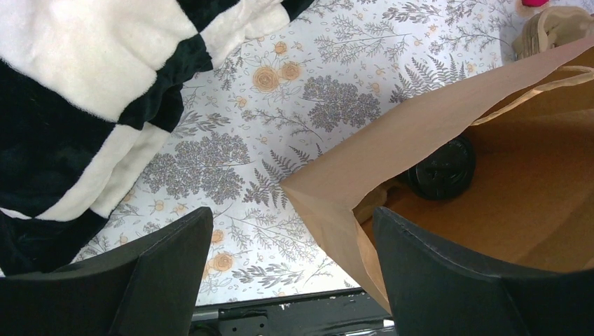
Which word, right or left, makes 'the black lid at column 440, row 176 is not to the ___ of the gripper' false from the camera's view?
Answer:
Right
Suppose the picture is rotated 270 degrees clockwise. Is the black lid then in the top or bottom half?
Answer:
Top
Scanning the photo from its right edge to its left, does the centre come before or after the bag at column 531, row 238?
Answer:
After
